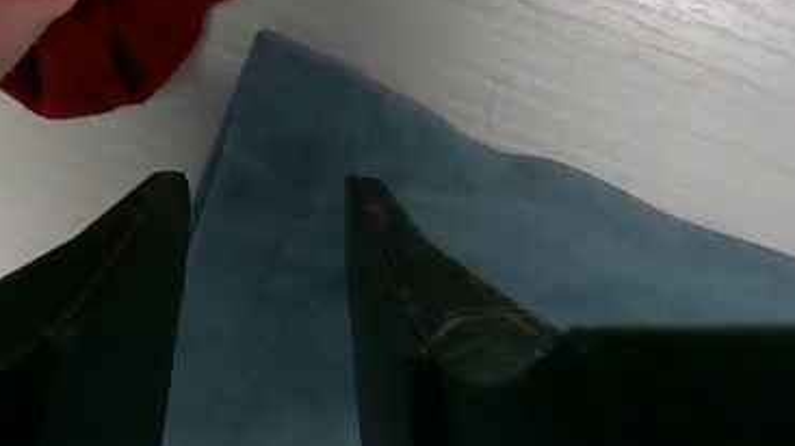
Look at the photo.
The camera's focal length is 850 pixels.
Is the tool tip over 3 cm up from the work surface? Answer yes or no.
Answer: No.
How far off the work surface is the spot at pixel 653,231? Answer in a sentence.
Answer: It's 0.0 cm up.
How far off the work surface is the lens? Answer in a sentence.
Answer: The camera is at 15.8 cm.
